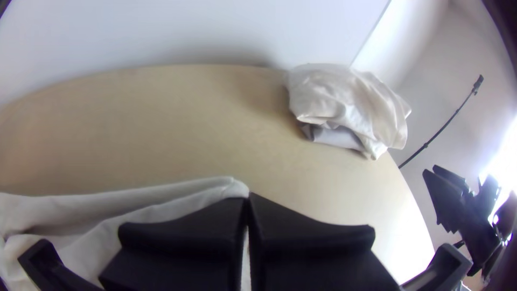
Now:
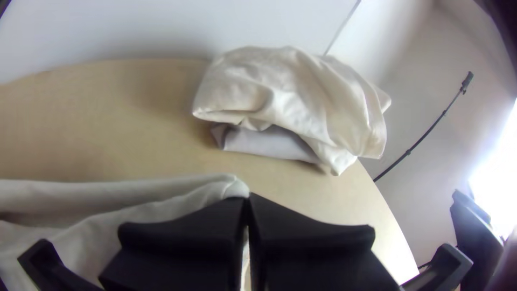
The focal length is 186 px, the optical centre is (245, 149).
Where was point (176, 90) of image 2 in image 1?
[266, 96]
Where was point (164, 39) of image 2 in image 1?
[231, 45]
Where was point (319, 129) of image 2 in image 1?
[368, 129]
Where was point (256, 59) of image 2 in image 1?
[331, 81]
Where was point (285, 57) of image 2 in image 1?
[349, 81]
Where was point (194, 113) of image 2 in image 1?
[297, 117]
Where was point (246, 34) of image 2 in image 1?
[295, 43]
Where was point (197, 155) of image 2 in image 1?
[297, 145]
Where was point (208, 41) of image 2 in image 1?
[266, 49]
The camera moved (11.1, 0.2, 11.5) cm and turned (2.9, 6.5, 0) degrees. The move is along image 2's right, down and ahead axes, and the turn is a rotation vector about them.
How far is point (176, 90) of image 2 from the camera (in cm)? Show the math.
Match in image 1: (266, 96)
Lens distortion: too large to triangulate
Estimated depth ≈ 27.5 cm
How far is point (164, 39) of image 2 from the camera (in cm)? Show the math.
Match in image 1: (231, 45)
Lens distortion: too large to triangulate
Estimated depth ≈ 39.2 cm
